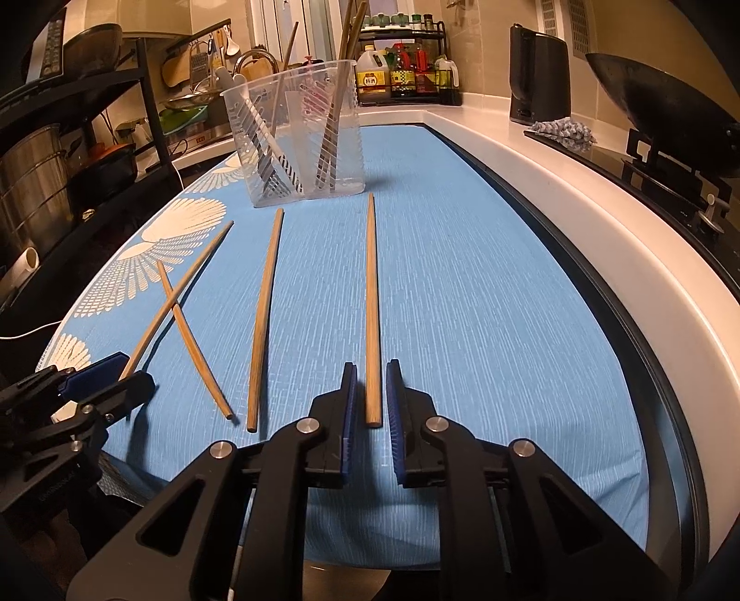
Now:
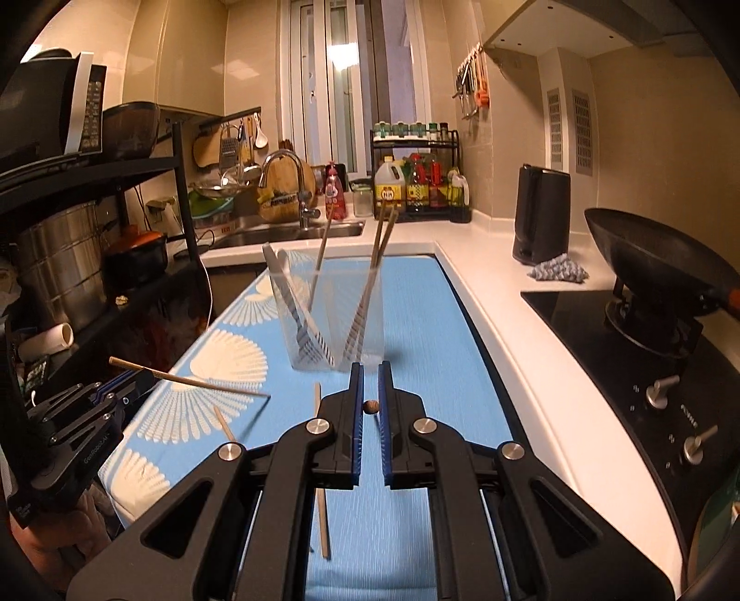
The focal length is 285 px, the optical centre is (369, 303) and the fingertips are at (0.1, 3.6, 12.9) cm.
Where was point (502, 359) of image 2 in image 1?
[518, 166]
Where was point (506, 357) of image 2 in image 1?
[524, 161]
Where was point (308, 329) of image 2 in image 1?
[272, 155]
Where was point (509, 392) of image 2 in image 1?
[528, 196]
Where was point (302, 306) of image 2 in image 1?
[264, 132]
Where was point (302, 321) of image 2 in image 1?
[265, 149]
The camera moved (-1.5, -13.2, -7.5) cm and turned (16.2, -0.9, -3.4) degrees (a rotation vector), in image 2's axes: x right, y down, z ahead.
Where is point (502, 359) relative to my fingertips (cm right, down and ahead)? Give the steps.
Same point in image 1: (518, 166)
Lens distortion: too large to triangulate
Estimated depth: about 33.5 cm
Right of the camera: about 17.2 cm
Down from the camera: about 7.3 cm
Offset = (right, down, depth) - fingertips = (17.2, 7.3, 33.5) - (0.1, 3.6, 12.9) = (17.1, 3.7, 20.6) cm
Would closing now pinch that exact spot? no
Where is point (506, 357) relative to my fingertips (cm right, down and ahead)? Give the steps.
Same point in image 1: (524, 161)
Lens distortion: too large to triangulate
Estimated depth: about 32.3 cm
Right of the camera: about 17.1 cm
Down from the camera: about 6.8 cm
Offset = (right, down, depth) - fingertips = (17.1, 6.8, 32.3) - (0.1, 3.6, 12.9) = (17.0, 3.2, 19.4) cm
Would closing now pinch that exact spot? no
